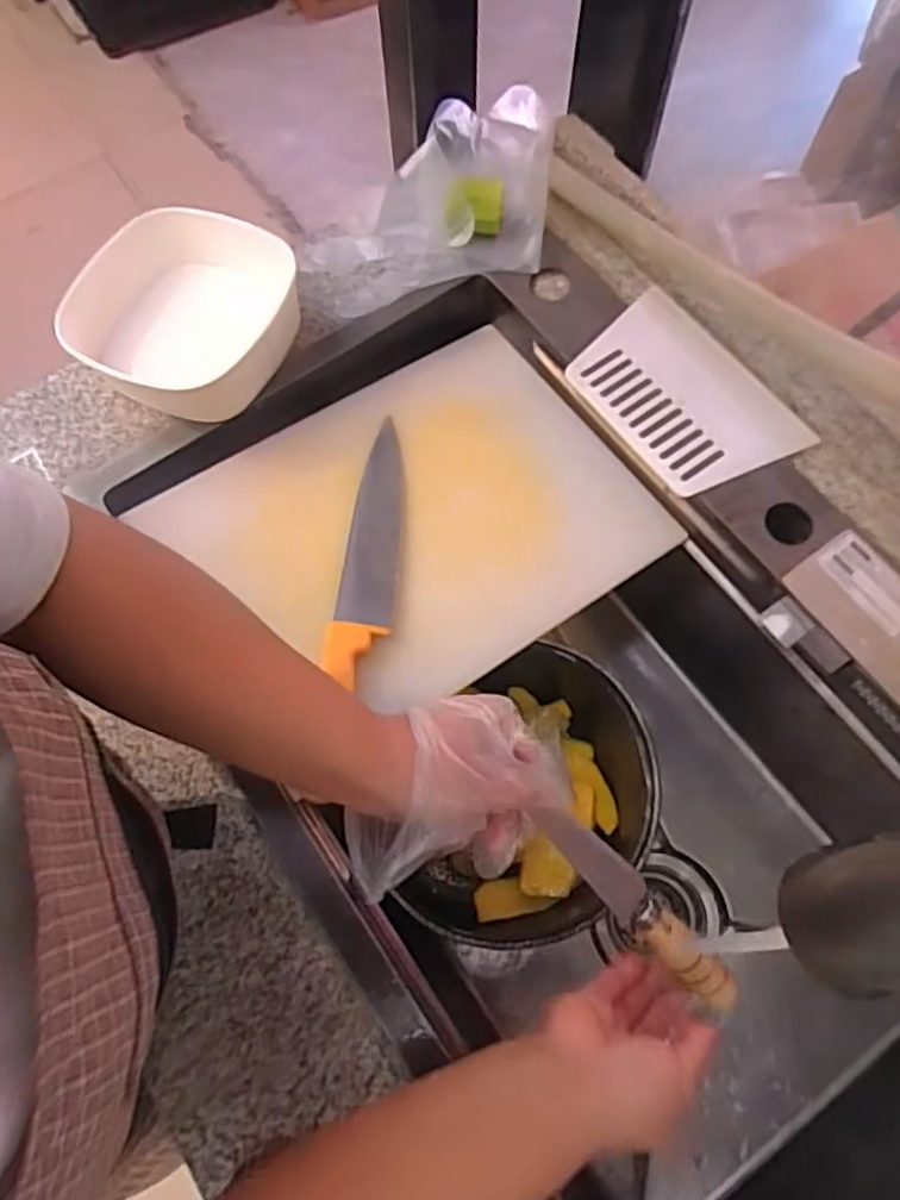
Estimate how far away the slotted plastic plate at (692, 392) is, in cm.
63.1
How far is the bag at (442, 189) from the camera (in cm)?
67.9
